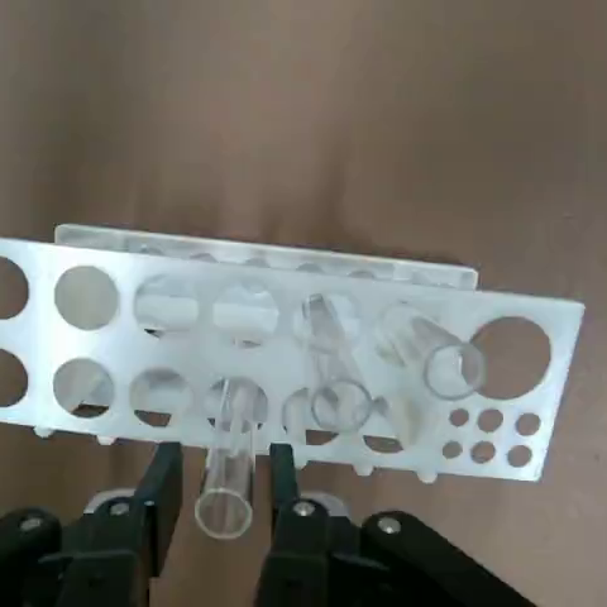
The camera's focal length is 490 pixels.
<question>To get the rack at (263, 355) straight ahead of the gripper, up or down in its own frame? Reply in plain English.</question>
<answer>In the tool frame, the vertical direction toward the rack at (263, 355) is up.</answer>
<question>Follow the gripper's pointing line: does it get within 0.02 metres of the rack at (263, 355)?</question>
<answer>No</answer>
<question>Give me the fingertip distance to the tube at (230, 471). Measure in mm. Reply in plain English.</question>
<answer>The tube at (230, 471) is located 18 millimetres from the end effector's fingertips.</answer>
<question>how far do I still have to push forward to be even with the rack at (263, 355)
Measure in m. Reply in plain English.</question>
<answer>Along the tool axis, the rack at (263, 355) sits beyond the tool tip by 0.019 metres.</answer>
